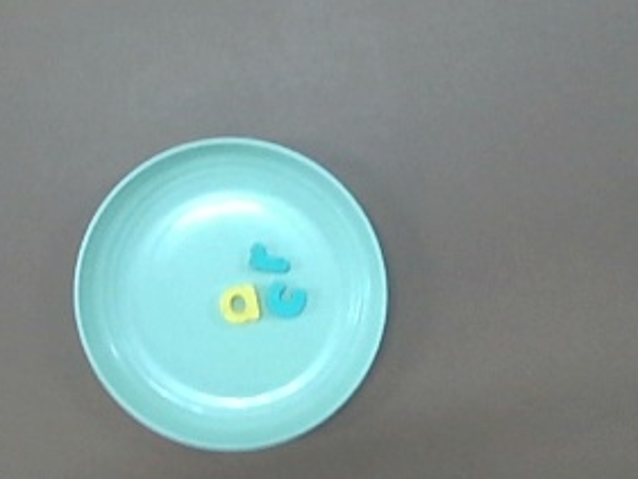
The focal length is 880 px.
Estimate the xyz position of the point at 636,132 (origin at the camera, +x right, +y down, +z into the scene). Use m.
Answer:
(0.204, -0.068, 0.578)

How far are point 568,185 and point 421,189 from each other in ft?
0.313

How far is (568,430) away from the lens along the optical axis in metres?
0.583

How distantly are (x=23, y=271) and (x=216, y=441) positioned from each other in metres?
0.169

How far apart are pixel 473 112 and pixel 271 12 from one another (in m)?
0.144

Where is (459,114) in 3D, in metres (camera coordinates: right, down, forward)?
(0.090, -0.079, 0.575)

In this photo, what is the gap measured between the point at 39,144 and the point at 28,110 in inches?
0.90

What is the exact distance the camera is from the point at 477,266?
0.579m

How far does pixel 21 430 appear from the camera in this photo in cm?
57.6

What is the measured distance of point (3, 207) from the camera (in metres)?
0.571

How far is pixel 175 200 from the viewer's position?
566 mm

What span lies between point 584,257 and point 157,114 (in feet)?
0.958

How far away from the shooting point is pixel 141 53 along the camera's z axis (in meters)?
0.570

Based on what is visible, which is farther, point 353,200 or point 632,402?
point 632,402

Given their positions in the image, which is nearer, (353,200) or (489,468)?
(353,200)

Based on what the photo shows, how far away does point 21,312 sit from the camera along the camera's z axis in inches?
22.58

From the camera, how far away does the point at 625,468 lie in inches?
23.01

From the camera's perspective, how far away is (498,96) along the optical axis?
0.576 meters

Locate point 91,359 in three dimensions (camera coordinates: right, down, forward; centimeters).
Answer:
(-14.4, 7.6, 54.9)

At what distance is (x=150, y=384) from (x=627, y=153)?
0.342m
